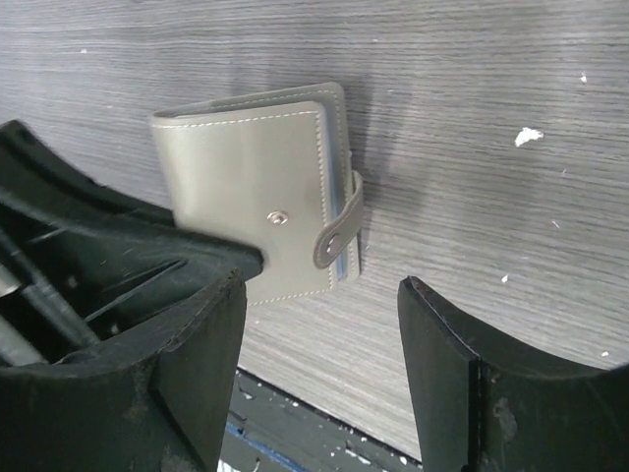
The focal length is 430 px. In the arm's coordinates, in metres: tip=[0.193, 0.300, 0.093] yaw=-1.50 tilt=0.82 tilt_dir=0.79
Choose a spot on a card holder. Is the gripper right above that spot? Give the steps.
Card holder: pixel (264, 186)
Where the gripper would land: (414, 234)
Offset right in the picture ≈ -0.048 m
Offset up in the picture ≈ 0.026 m
Picture right, in the arm's axes = (cos(yaw), sin(yaw)) = (cos(-1.50), sin(-1.50)) = (0.071, -0.997)
Picture up, in the arm's axes = (-sin(yaw), cos(yaw)) = (0.997, 0.071)
Move = offset right × picture right + offset up × picture up = -0.048 × (0.071, -0.997) + 0.026 × (0.997, 0.071) = (0.023, 0.050) m
Target = tip + move = (0.193, 0.300) + (0.023, 0.050) = (0.216, 0.350) m
Length of the move = √(0.023² + 0.050²) = 0.055 m
Lined up (within 0.02 m)? 0.055 ≥ 0.02, so no
